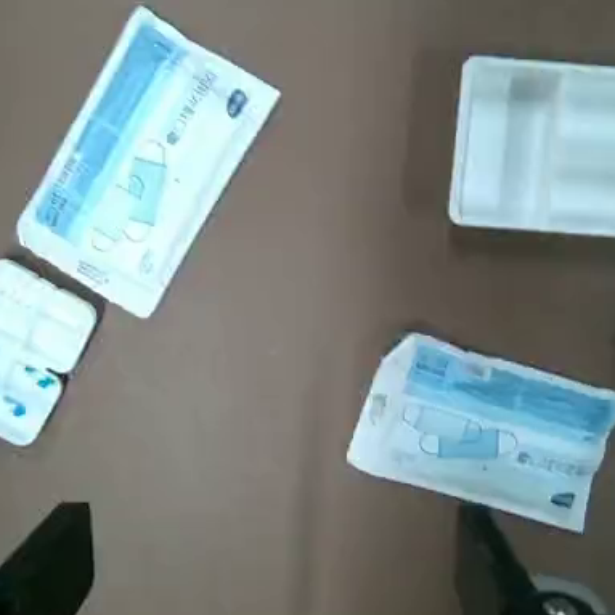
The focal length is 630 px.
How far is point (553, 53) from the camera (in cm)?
56.5
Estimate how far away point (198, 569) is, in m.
0.630
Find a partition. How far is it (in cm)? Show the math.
Pixel: (588, 148)
Endpoints: (583, 235), (597, 67)
Size in pixels = sqrt((597 - 583)^2 + (235 - 67)^2) = 169 px
True size ≈ 14.8 cm
Depth = focal length * true size / size in pixels = 630 * 14.8 / 169 = 55.2 cm
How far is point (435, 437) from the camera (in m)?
0.599
